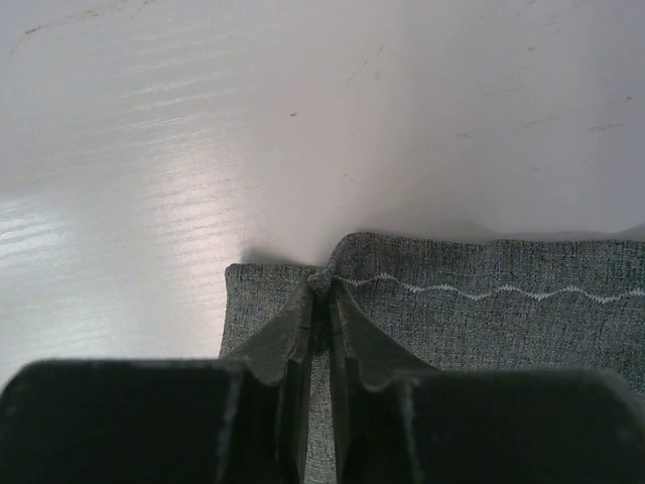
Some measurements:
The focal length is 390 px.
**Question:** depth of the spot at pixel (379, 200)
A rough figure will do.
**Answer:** 14 centimeters

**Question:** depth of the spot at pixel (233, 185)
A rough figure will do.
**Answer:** 14 centimeters

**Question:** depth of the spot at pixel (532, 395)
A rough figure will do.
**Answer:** 3 centimeters

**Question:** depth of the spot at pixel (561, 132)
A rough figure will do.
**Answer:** 13 centimeters

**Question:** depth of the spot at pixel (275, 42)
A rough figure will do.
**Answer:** 13 centimeters

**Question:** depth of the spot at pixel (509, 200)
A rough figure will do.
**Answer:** 14 centimeters

